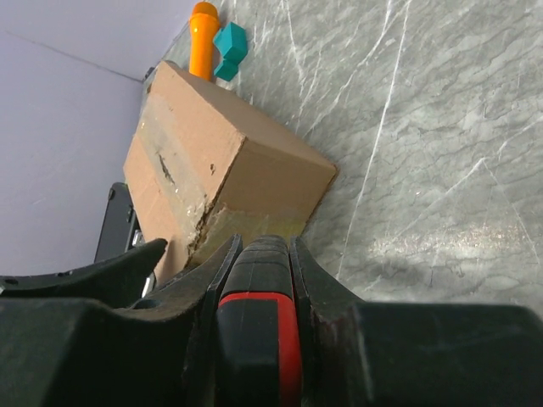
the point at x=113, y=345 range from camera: 4.2 centimetres
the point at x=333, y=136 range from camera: 31.2 centimetres
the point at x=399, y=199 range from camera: 24.8 centimetres
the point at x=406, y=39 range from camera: 26.7 centimetres
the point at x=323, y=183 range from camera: 29.6 centimetres
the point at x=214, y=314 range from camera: 8.0 centimetres
